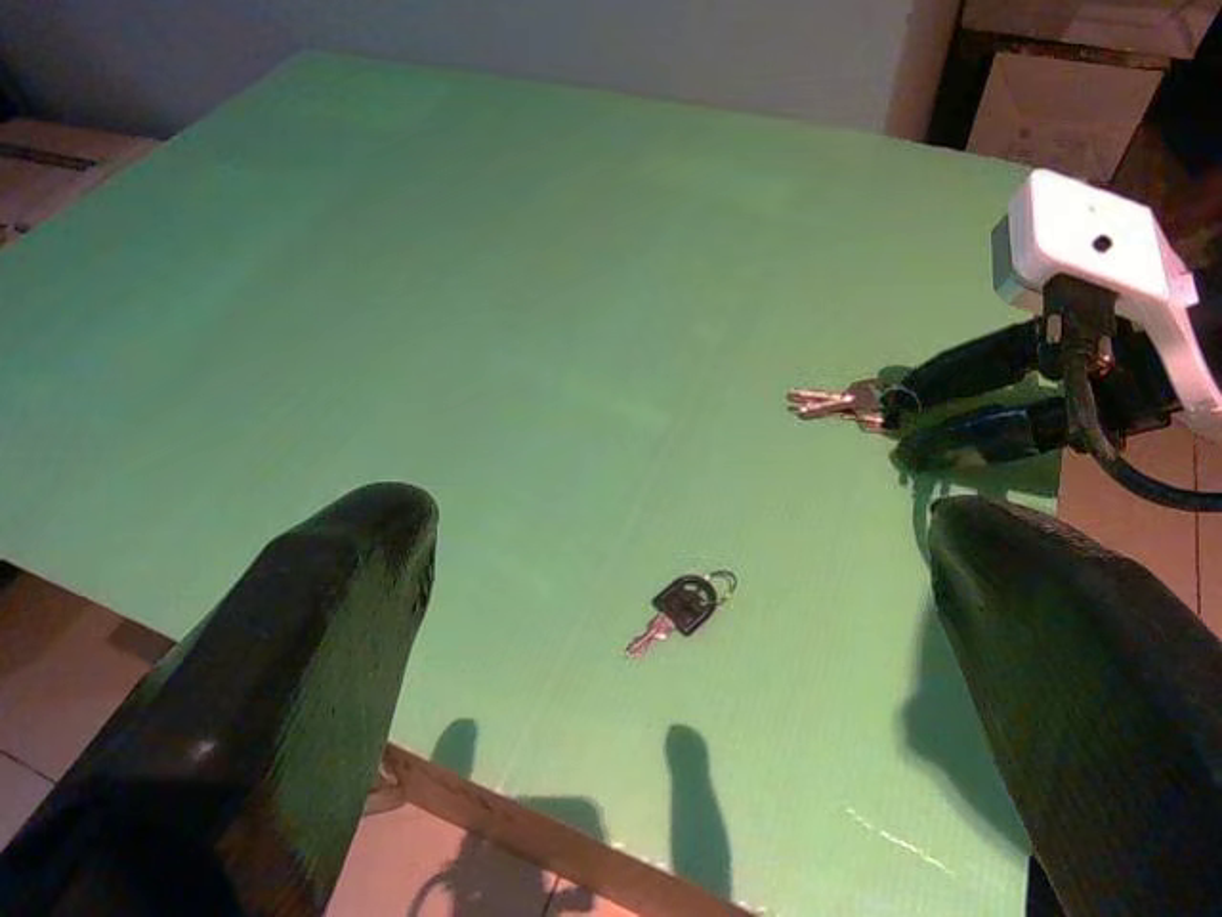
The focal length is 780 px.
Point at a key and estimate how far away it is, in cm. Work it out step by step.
Location: (690, 600)
Edge pixels: (659, 593), (695, 630)
Span in pixels = sqrt((695 - 659)^2 + (630 - 593)^2) = 52 px
True span ≈ 2.0 cm
Distance from the camera = focal length * true span / span in pixels = 780 * 2.0 / 52 = 30.0 cm
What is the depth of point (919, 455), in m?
0.339
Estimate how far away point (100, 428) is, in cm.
36.5
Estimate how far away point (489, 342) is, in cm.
39.4
